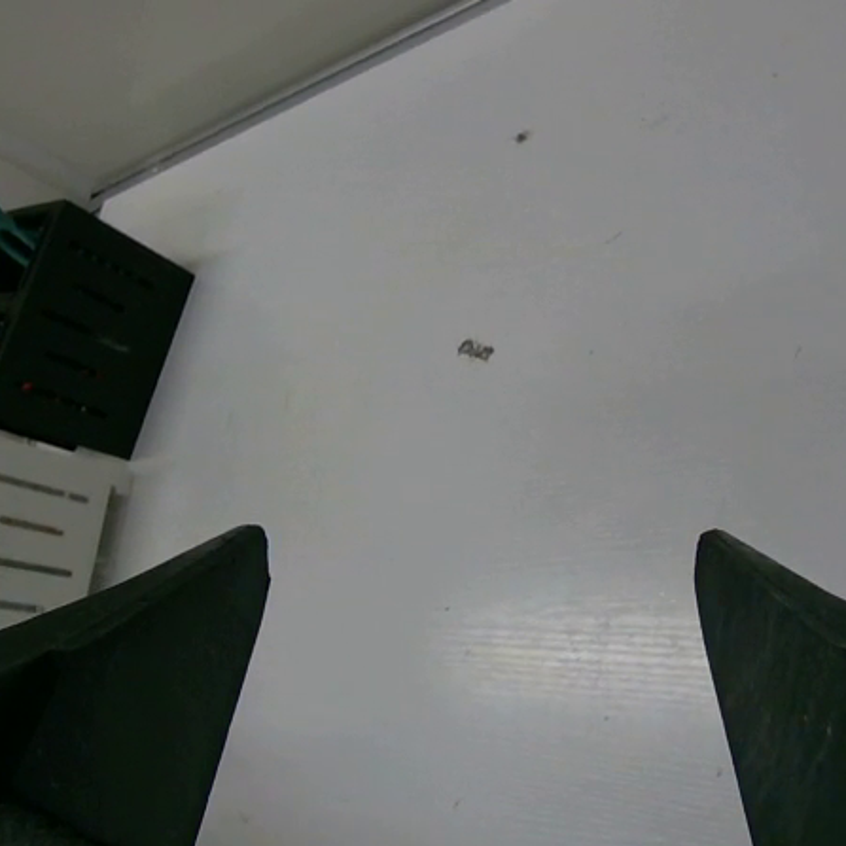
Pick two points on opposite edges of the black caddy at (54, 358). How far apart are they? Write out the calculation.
Physical size ≈ 19.3 cm
Edge pixels: (26, 438), (102, 222)
Apparent size = sqrt((102 - 26)^2 + (438 - 222)^2) = 229 px
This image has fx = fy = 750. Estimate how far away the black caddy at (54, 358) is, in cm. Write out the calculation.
Depth = focal length * physical size / apparent size = 750 * 19.3 / 229 = 63.2 cm
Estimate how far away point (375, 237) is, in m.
0.584
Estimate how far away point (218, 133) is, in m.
0.798
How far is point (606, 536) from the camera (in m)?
0.405
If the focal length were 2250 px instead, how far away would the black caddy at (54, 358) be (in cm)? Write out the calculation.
Depth = focal length * physical size / apparent size = 2250 * 19.3 / 229 = 189.6 cm
